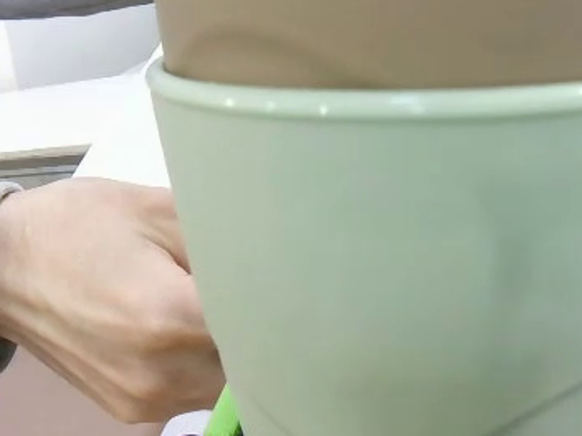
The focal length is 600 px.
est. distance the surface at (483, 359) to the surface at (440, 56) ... 4 cm
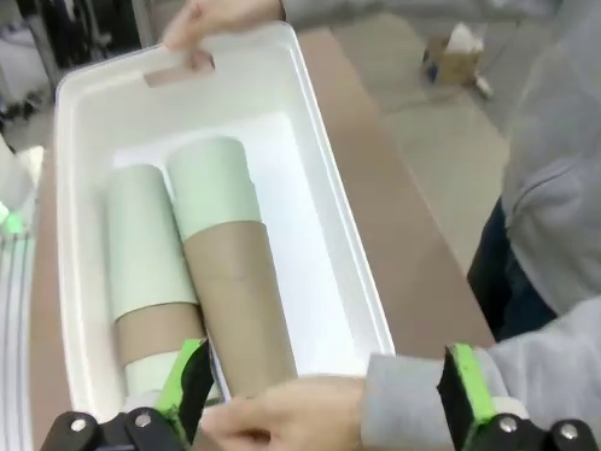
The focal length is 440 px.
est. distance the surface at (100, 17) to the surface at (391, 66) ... 170 cm
